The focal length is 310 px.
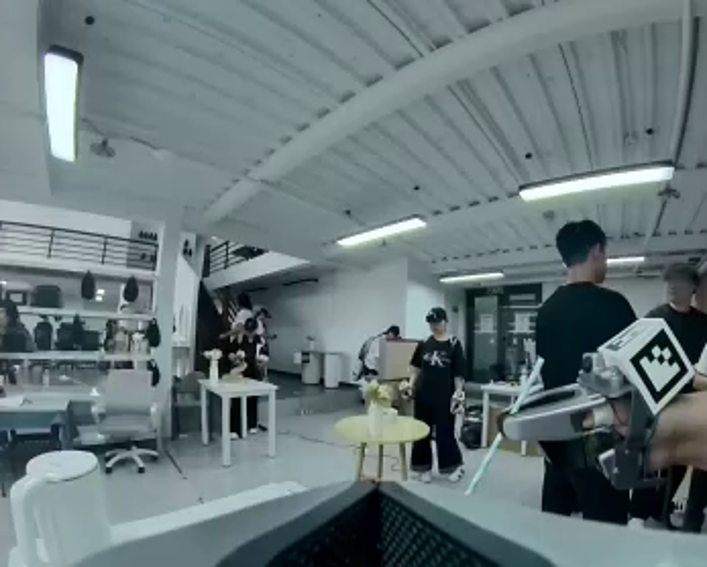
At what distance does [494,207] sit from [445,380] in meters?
2.01

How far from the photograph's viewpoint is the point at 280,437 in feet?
11.36

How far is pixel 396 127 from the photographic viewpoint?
228.8cm

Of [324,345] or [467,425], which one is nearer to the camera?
[467,425]

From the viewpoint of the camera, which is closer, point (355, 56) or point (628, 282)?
point (355, 56)

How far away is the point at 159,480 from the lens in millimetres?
2028

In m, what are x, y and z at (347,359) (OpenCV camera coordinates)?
(-0.113, 1.334, 5.251)

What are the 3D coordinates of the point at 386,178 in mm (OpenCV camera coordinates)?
(316, -1051, 3031)

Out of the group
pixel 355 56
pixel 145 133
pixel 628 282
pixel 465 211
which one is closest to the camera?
pixel 355 56

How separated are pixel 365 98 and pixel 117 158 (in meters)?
2.42

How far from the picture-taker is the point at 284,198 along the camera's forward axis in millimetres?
3522

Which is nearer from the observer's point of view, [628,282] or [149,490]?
[149,490]

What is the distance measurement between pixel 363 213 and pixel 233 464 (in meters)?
3.20

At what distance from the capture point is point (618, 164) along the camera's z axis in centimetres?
216.8

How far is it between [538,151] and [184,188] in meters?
3.58

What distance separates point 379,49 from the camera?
1597 millimetres

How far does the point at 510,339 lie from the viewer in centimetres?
458.8

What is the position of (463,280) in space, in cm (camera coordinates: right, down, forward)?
(183.9, -7.6, 498.9)

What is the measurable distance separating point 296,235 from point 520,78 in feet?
11.92

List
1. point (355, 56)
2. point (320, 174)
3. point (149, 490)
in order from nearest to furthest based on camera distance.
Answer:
point (355, 56) → point (149, 490) → point (320, 174)

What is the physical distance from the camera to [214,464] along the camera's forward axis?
2.53 metres

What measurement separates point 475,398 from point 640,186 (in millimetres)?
4047

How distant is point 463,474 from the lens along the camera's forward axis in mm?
2359
